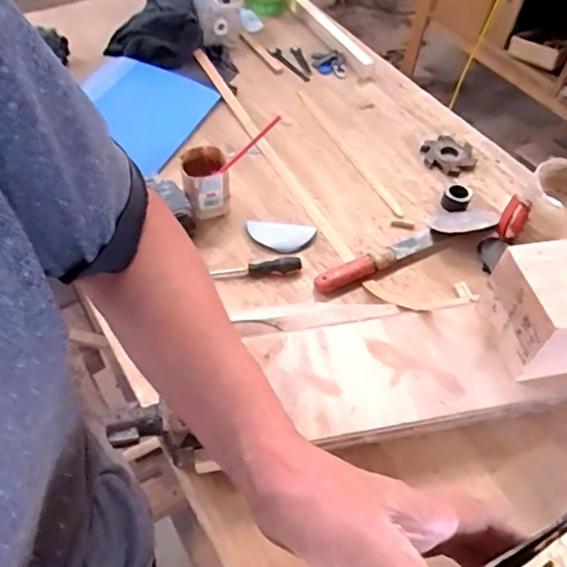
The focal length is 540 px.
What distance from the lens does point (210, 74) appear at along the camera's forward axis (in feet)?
3.59

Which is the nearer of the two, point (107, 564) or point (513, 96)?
point (107, 564)

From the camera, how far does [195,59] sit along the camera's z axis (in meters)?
1.11

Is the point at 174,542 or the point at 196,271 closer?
the point at 196,271

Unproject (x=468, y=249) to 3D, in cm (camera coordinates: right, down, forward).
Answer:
(30.1, -5.6, 87.5)

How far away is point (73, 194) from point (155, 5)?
3.167ft

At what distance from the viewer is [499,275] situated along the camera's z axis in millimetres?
674

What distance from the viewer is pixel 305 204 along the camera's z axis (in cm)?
92.6

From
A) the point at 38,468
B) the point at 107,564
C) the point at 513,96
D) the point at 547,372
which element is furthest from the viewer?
the point at 513,96

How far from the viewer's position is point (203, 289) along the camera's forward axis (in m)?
0.37

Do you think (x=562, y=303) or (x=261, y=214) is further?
(x=261, y=214)

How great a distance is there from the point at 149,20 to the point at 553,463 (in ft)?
3.46

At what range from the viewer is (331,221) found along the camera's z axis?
0.91 metres

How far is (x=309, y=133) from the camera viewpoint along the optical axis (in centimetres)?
103.7

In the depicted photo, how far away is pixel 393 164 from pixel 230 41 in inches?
18.45

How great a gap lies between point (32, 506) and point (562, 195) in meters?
0.86

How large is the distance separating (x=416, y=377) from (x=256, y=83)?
73.2 cm

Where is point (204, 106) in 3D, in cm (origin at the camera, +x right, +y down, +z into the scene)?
(-16.0, -35.9, 109.1)

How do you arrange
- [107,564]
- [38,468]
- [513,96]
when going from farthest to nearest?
1. [513,96]
2. [107,564]
3. [38,468]

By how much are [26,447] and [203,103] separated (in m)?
0.93

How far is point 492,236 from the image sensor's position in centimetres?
87.0

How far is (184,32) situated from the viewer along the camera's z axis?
3.490ft

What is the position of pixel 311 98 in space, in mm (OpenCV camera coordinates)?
(58, -380, 1104)
